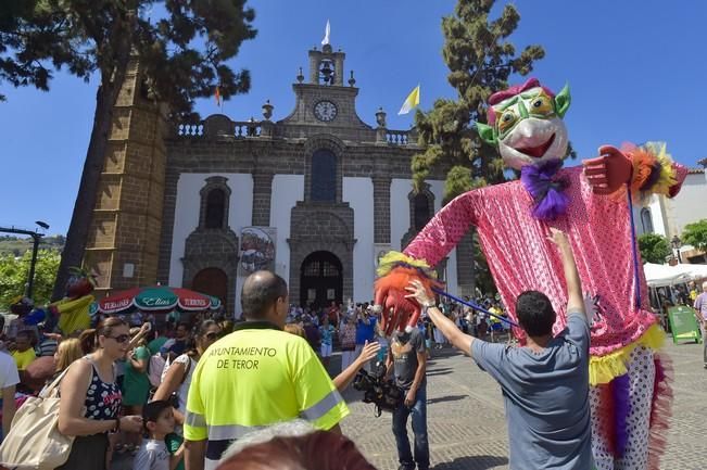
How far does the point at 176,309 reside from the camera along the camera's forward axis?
1077cm

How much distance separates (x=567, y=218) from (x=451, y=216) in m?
0.71

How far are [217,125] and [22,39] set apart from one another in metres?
7.44

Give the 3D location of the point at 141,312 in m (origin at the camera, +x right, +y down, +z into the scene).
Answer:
(-5.22, 1.90, 10.57)

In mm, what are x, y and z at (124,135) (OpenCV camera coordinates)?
(-8582, -3742, 16047)

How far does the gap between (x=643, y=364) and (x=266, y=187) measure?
16.5 metres

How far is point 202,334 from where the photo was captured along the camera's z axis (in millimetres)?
3855

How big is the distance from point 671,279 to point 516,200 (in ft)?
41.9

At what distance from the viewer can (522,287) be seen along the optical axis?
2578mm

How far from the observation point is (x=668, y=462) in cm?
388

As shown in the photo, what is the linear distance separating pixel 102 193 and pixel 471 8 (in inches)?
630

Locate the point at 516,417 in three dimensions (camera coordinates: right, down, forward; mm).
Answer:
(741, 830, 1948)

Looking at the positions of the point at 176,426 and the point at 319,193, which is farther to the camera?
the point at 319,193

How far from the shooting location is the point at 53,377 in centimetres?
371

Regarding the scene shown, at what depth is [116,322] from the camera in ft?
9.52

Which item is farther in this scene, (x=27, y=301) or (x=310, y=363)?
(x=27, y=301)

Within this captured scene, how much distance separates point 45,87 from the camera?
12.4 metres

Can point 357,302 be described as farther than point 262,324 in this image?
Yes

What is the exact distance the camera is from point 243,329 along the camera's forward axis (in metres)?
2.04

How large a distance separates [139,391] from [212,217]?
1357cm

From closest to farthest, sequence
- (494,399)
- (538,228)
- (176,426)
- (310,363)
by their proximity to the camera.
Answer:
1. (310,363)
2. (538,228)
3. (176,426)
4. (494,399)

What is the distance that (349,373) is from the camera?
2.41m

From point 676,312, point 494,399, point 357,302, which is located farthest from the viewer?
point 357,302
